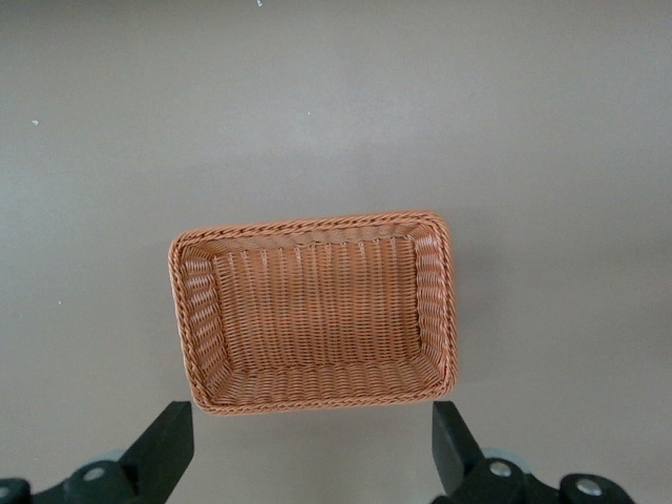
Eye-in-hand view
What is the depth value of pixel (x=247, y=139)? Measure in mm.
Approximately 534 mm.

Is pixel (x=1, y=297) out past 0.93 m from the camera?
No.

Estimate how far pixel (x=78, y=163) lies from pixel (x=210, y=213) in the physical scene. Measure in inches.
Approximately 7.4 in.

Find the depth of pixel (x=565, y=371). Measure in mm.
Approximately 577 mm.

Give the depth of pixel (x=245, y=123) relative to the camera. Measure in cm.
Approximately 53.1 cm.

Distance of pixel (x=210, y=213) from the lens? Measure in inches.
Approximately 21.6 in.

